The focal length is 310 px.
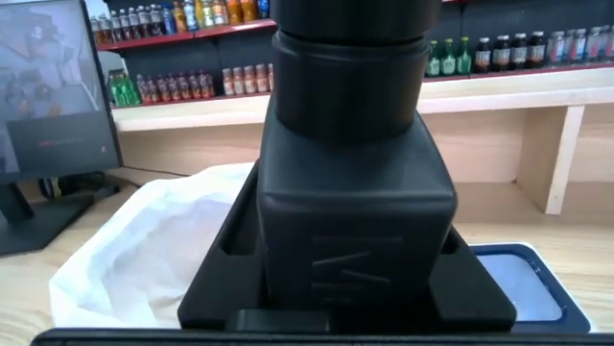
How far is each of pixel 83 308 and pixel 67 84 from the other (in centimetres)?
42.7

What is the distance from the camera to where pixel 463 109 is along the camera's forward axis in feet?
1.355

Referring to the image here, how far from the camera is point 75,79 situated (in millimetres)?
532

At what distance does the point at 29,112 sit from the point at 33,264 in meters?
0.252

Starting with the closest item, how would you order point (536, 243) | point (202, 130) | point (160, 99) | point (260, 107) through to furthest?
point (536, 243), point (260, 107), point (202, 130), point (160, 99)

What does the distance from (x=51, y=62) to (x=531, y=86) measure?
728 millimetres

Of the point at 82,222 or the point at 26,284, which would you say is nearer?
the point at 26,284

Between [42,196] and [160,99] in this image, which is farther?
[160,99]

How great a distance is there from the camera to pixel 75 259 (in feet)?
0.910

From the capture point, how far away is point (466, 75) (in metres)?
1.691

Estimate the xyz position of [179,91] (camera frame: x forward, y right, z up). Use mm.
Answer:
(1917, -756, 494)

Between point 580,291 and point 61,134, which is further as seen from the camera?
point 61,134

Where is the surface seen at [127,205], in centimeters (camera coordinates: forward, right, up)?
(32.8, -18.4, -3.3)

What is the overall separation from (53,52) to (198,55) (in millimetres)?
1654

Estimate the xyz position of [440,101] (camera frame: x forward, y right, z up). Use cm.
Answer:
(41.7, 18.1, 9.5)

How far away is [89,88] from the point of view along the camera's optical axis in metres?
0.535

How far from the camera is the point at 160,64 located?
2.111 m

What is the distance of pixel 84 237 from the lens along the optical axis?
21.72 inches

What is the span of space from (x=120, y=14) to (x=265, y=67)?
2.841 feet

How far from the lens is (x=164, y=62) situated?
6.904ft

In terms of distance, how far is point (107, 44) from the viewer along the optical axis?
184.5 centimetres

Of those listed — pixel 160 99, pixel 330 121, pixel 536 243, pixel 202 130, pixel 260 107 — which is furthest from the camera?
pixel 160 99

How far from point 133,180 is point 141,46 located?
170.2cm
